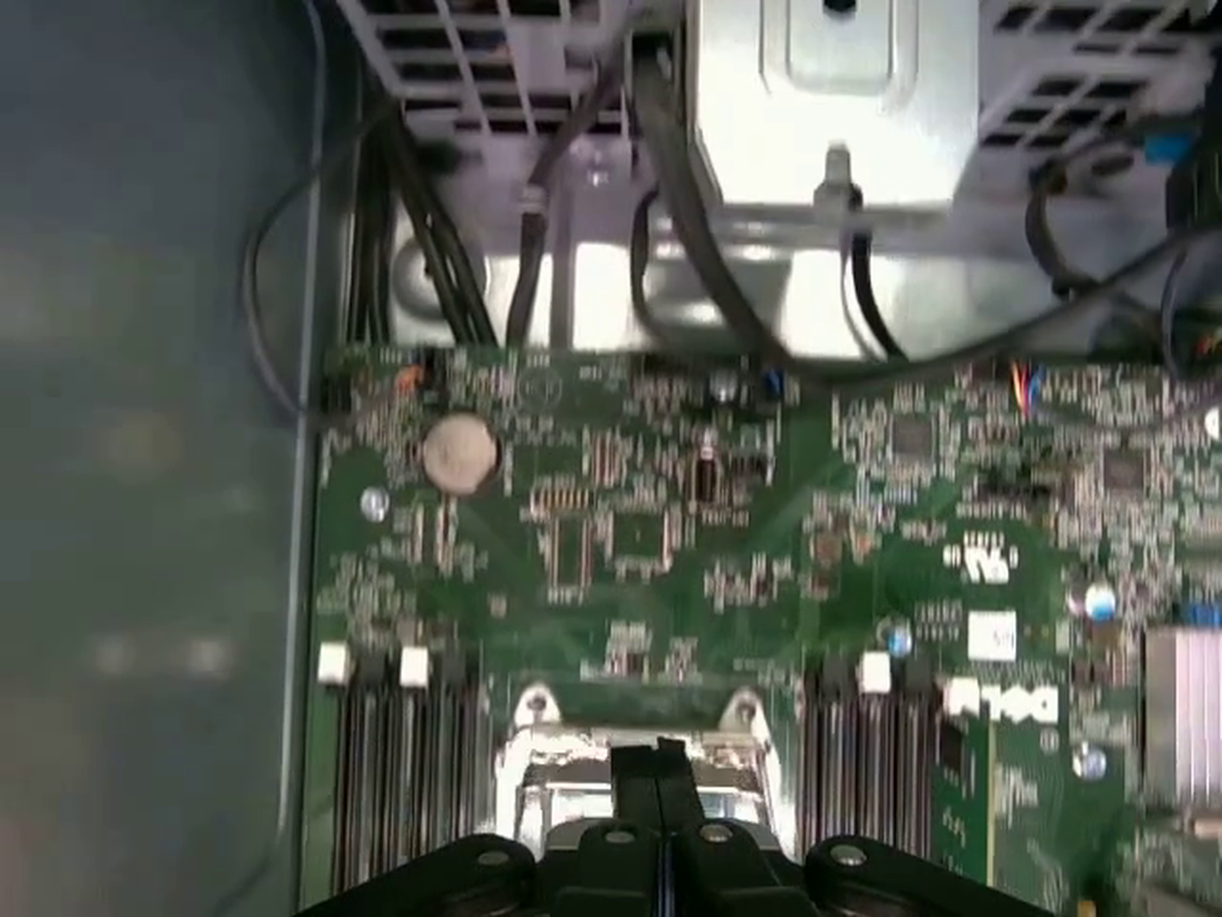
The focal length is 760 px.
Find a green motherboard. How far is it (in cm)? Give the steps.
Pixel: (888, 597)
Opposite edges: (311, 625), (1145, 635)
Apparent size = √((1145 - 311)² + (635 - 625)²) = 834 px
Actual size ≈ 22.6 cm
Distance = focal length · actual size / apparent size = 760 · 22.6 / 834 = 20.6 cm
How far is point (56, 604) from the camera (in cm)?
11.4
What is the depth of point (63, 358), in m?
0.114
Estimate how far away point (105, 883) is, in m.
0.128
